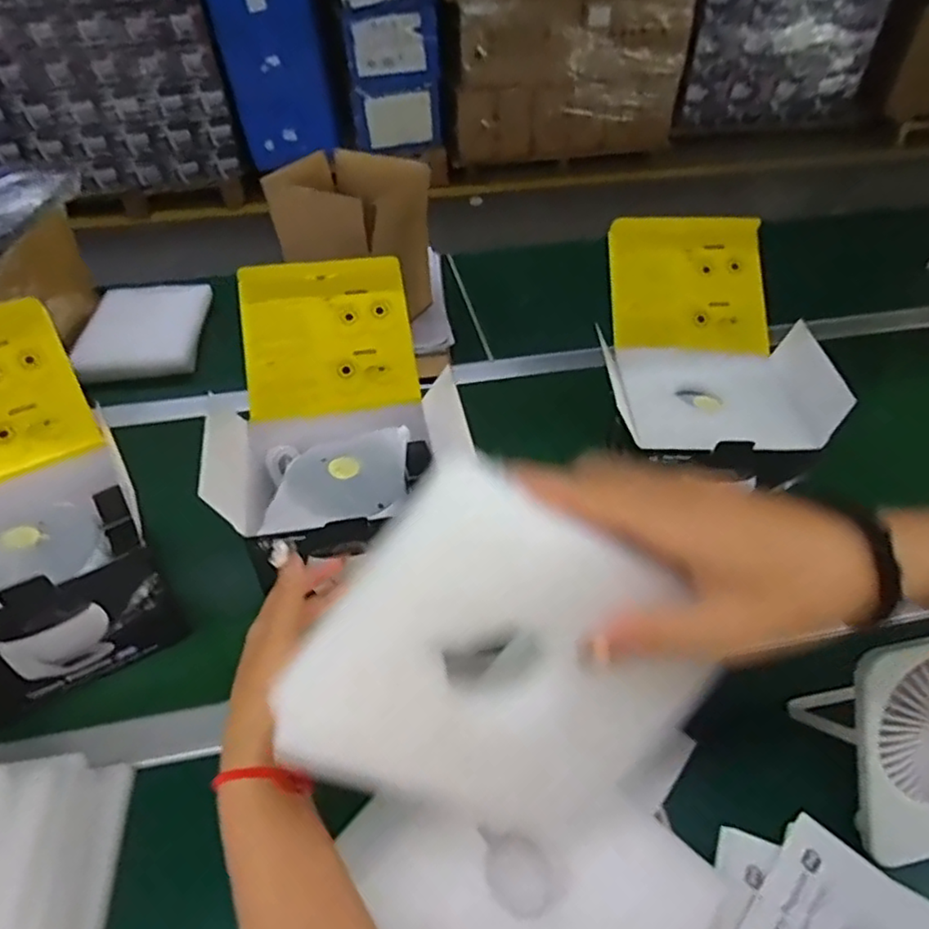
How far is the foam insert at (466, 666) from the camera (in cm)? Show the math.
Edges: (498, 461), (293, 769)
True size ~ 16.1 cm
Size in pixels = sqrt((498 - 293)**2 + (769 - 461)**2) = 370 px
Focal length ~ 660 px
Depth = focal length * true size / size in pixels = 660 * 16.1 / 370 = 28.7 cm
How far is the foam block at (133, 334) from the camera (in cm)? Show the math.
Edges: (75, 342), (202, 331)
True size ~ 18.1 cm
Size in pixels = sqrt((202 - 75)**2 + (342 - 331)**2) = 127 px
Depth = focal length * true size / size in pixels = 660 * 18.1 / 127 = 94.1 cm
